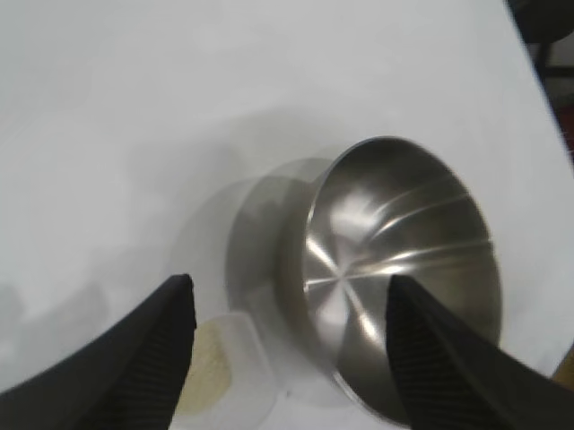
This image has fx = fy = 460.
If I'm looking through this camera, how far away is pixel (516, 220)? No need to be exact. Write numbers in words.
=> sixty-five centimetres
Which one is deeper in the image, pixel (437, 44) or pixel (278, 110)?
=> pixel (437, 44)
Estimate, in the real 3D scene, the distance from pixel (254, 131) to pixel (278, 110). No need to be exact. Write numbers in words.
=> four centimetres
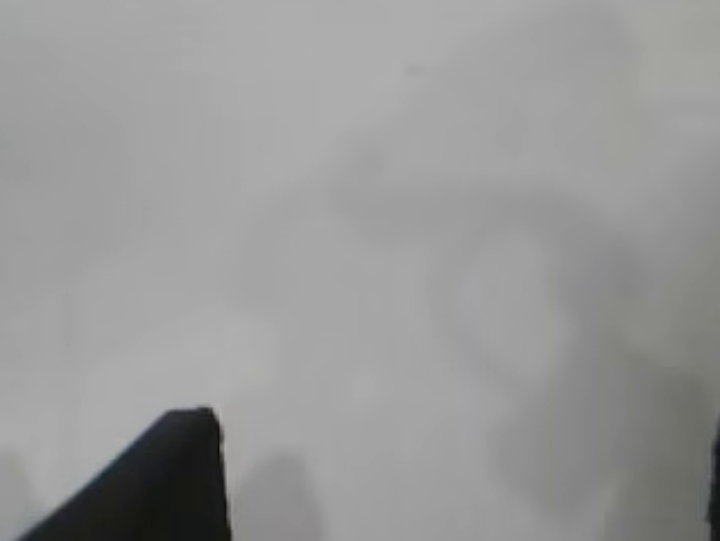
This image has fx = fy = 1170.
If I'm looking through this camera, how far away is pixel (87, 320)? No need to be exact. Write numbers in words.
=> twenty-five centimetres
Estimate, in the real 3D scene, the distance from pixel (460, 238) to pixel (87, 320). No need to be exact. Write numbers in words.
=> nine centimetres
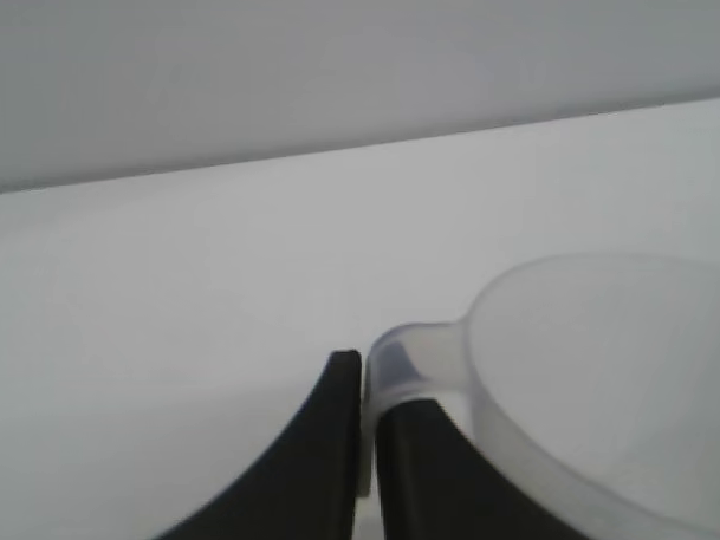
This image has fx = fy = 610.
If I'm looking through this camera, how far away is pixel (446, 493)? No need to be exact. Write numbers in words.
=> seven centimetres
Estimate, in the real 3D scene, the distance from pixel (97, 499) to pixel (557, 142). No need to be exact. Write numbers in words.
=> twenty-nine centimetres
